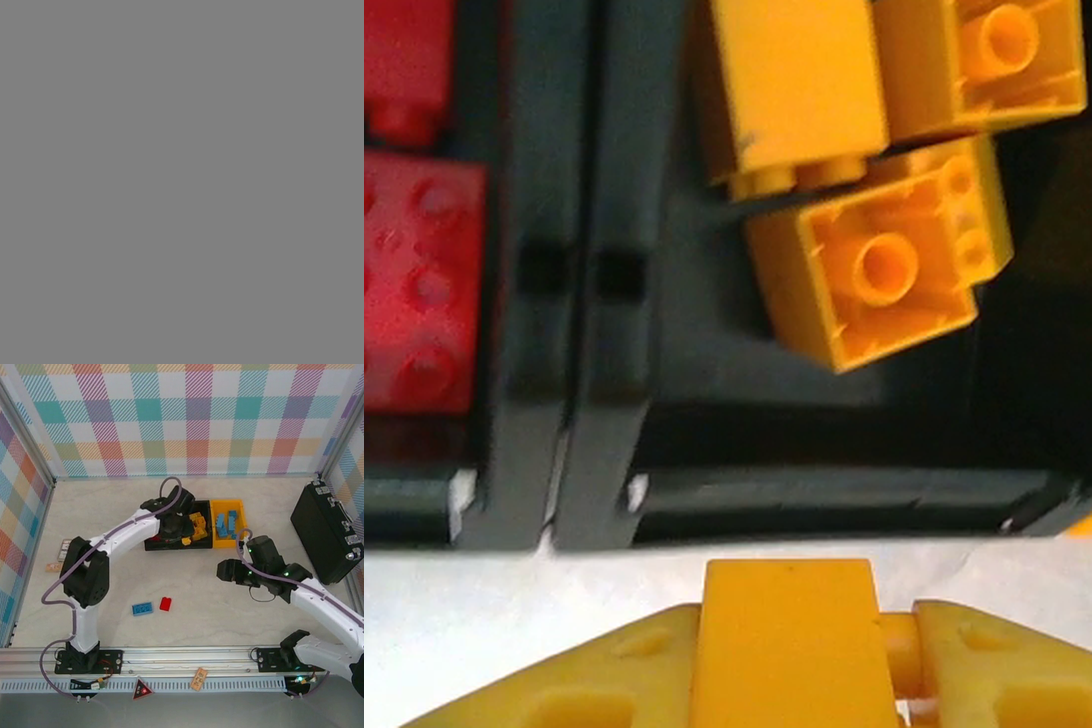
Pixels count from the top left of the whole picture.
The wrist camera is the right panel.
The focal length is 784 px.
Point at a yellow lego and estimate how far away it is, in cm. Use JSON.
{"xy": [790, 712], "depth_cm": 6.4}
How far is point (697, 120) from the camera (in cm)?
17.9
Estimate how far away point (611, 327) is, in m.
0.10
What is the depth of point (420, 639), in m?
0.17
